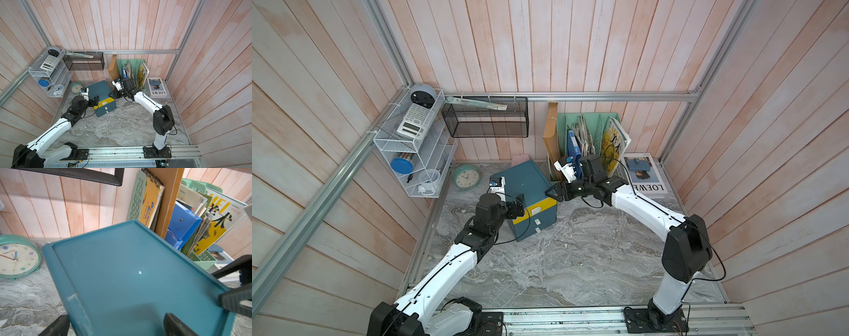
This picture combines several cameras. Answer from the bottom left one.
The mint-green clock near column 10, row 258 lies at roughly 282 mm from the camera.
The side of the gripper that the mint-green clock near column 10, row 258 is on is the left.
